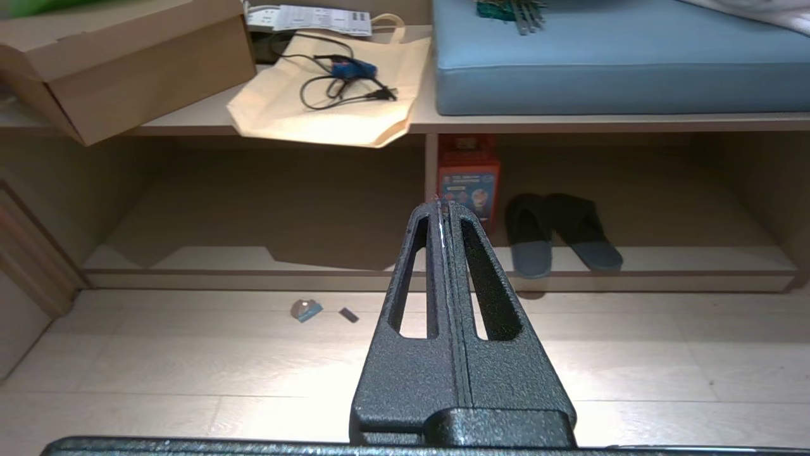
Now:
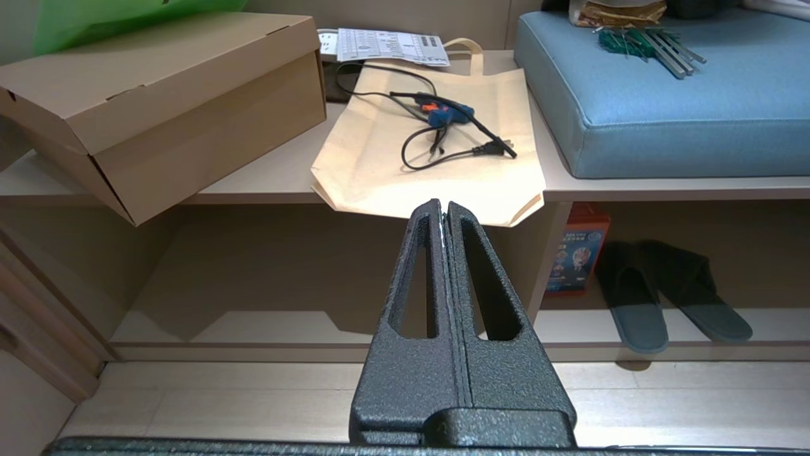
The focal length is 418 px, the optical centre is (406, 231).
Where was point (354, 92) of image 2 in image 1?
[282, 55]
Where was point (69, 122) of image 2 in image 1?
[28, 55]
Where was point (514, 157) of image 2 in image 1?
[395, 100]
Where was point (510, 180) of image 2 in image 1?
[385, 115]
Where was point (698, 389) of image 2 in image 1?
[580, 313]
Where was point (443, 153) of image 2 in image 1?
[341, 98]
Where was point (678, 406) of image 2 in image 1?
[559, 326]
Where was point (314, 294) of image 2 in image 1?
[258, 233]
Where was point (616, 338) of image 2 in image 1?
[510, 268]
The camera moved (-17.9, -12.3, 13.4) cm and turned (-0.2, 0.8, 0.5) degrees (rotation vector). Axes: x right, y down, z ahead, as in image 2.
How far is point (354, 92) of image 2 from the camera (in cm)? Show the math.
Match in image 1: (282, 55)
Lens distortion: small
Without the rotation = (282, 55) rotated by (0.2, -0.8, -0.5) degrees = (274, 54)
Parallax in x = 274 - 354 = -80 px
Pixels from centre = 274 - 406 = -132 px
Depth = (focal length * move right - pixels from centre * move ahead) / parallax = (418 * (-17.9) - (-132) * 13.4) / (-80) = (-7482.2 - (-1768.8)) / (-80) = -5713.4 / (-80) = 71.4 cm
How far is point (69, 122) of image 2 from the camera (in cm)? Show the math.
Match in image 1: (28, 55)
Lens distortion: small
Without the rotation = (28, 55) rotated by (0.2, -0.8, -0.5) degrees = (15, 54)
Parallax in y = 54 - 122 = -68 px
Pixels from centre = 54 - 231 = -177 px
Depth = (focal length * move down - pixels from centre * move ahead) / parallax = (418 * (-12.3) - (-177) * 13.4) / (-68) = (-5141.4 - (-2371.8)) / (-68) = -2769.6 / (-68) = 40.7 cm
